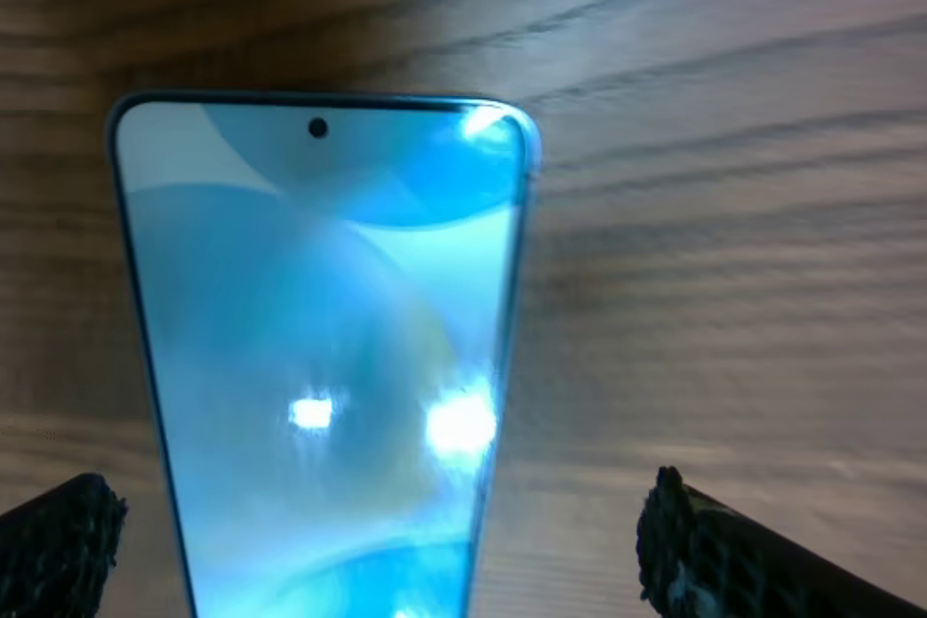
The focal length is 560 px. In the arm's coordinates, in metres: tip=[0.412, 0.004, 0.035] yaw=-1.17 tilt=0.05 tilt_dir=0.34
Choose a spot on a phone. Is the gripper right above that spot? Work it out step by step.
Phone: at (323, 208)
Going straight down, the gripper lands at: (383, 405)
Offset right in the image ≈ -0.011 m
Offset up in the image ≈ 0.045 m
Image right, in the arm's axes = (cos(yaw), sin(yaw)) = (cos(-1.17), sin(-1.17)) = (0.390, -0.921)
Image up, in the arm's axes = (-sin(yaw), cos(yaw)) = (0.921, 0.390)
Move = offset right · image right + offset up · image up = -0.011 · (0.390, -0.921) + 0.045 · (0.921, 0.390) = (0.037, 0.028) m
Target = tip + move = (0.412, 0.004) + (0.037, 0.028) = (0.449, 0.032) m
Distance to move = √(0.037² + 0.028²) = 0.046 m
Lined up (within 0.02 m)? 0.046 ≥ 0.02, so no
